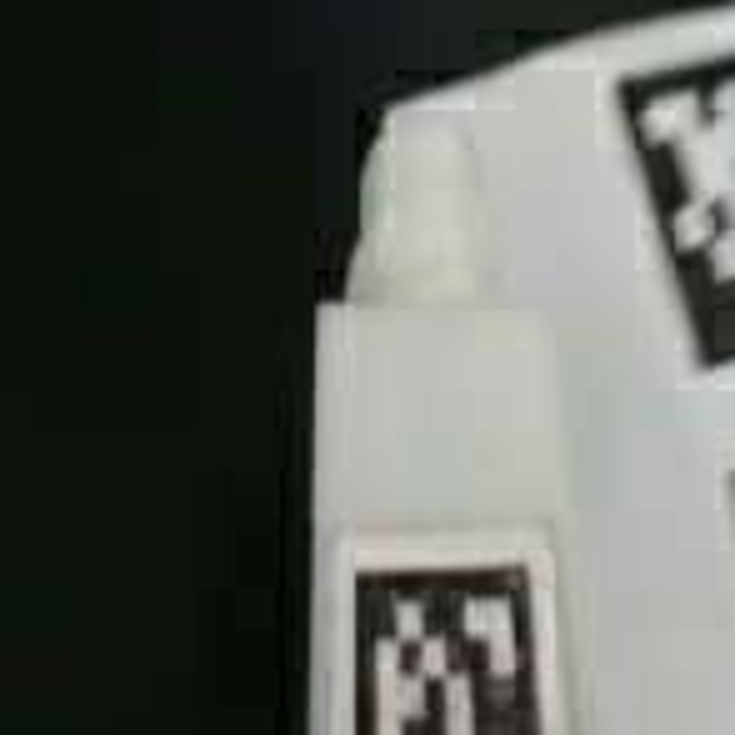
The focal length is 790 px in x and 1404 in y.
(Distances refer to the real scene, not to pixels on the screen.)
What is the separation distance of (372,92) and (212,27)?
0.040 metres

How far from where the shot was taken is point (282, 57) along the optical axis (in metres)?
0.191

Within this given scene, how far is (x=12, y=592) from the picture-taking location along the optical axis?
143 mm

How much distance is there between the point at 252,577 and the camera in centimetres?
14.4

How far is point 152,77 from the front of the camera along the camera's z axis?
0.188 meters

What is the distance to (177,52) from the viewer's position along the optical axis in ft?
0.628

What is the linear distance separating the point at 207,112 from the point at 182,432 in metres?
0.050

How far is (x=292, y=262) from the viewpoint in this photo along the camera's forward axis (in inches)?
6.66

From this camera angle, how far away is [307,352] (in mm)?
161

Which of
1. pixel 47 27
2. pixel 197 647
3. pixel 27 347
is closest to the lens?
pixel 197 647

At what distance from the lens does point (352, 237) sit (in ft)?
0.563

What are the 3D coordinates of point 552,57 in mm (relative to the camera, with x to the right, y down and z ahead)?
(45, -42, 192)

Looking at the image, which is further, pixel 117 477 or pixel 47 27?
pixel 47 27

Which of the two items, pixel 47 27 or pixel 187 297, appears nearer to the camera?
pixel 187 297

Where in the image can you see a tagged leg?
(447, 622)

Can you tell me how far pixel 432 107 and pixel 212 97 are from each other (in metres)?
0.051

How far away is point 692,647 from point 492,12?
0.101 metres

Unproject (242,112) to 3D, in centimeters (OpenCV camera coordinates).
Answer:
(-2.9, -3.3, 18.4)
